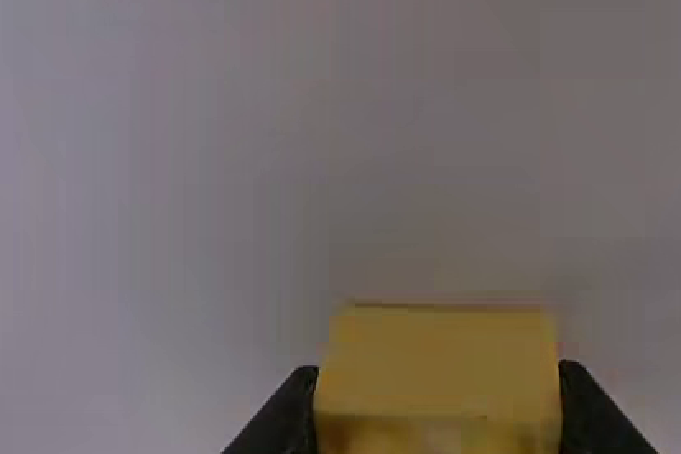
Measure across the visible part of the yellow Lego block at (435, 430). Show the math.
Physical span ≈ 2.9 cm
Edges: (318, 430), (560, 430)
Apparent span = 560 − 318 = 242 px
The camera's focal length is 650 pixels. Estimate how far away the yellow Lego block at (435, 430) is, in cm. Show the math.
Distance = focal length × physical span / apparent span = 650 × 2.9 / 242 = 7.8 cm
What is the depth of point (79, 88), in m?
0.081
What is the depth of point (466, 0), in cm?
7.0
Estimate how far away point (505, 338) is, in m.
0.088
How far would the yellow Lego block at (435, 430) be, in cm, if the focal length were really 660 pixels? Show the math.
Distance = focal length × physical span / apparent span = 660 × 2.9 / 242 = 7.9 cm
